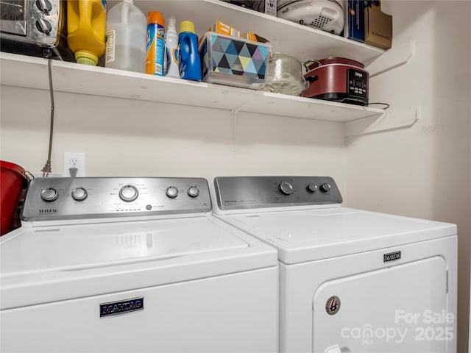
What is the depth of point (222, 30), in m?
1.010
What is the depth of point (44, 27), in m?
0.782
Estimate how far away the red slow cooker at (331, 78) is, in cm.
131.9
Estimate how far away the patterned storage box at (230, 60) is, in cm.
100.3
